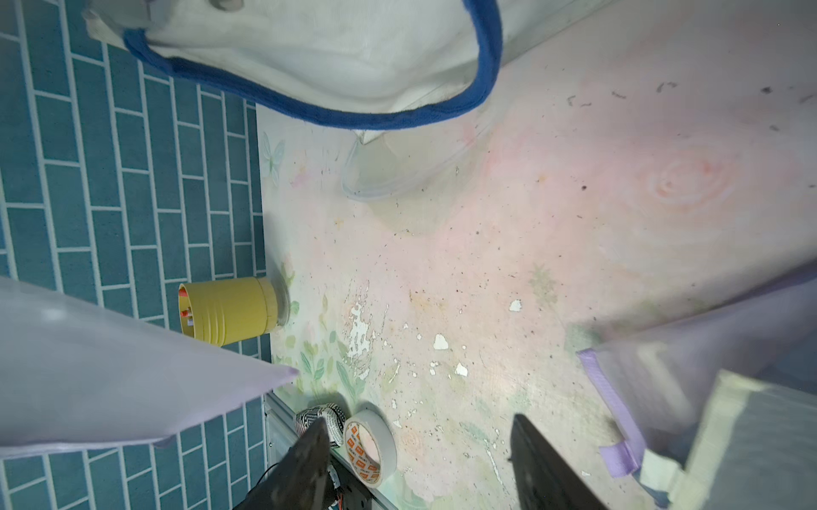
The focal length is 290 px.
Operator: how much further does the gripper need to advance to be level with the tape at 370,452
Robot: Around 191 millimeters forward.
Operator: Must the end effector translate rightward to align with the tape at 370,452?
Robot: no
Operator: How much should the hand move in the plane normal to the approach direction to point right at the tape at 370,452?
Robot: Move 61 millimeters left and 317 millimeters down.
